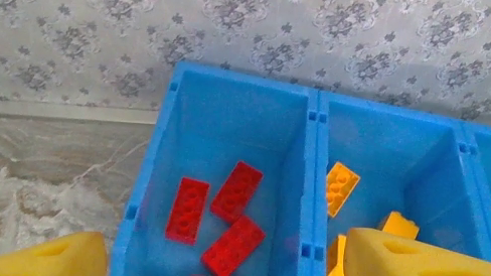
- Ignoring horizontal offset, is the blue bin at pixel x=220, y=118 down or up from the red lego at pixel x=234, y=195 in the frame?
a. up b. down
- a
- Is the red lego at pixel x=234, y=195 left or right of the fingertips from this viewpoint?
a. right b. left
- a
